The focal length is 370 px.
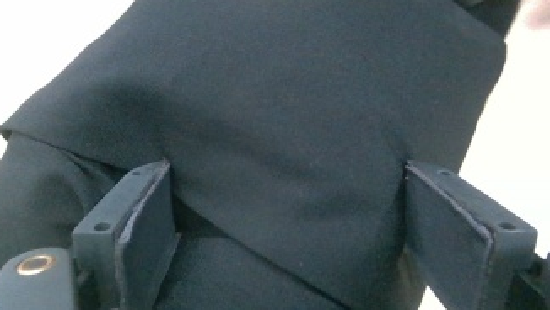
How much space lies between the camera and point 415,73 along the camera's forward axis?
12.7 cm

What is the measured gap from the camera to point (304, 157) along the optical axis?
0.309ft

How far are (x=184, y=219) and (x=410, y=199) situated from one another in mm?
59

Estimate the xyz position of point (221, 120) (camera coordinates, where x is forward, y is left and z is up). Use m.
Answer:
(0.094, 0.014, 0.009)

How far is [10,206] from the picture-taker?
0.303 feet

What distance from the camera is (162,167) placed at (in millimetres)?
94

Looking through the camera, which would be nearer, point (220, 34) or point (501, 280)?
point (501, 280)

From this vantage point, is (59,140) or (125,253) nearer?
(125,253)

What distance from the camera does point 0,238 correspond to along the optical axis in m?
0.092

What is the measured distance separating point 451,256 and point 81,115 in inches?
3.75

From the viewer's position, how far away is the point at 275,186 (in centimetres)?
9.4

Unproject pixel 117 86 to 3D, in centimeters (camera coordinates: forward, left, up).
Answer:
(9.3, 4.1, 1.8)

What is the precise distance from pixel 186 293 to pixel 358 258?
1.70 inches

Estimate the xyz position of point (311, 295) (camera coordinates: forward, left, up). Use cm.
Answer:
(8.9, -0.9, -3.4)

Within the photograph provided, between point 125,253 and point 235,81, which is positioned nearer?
point 125,253

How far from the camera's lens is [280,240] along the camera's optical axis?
3.57 inches

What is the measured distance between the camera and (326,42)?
0.362ft

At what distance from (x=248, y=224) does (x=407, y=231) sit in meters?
0.042

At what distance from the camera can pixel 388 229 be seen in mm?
96

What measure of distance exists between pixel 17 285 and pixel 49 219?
4.1 centimetres

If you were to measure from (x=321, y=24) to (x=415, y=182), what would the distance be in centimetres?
5.5
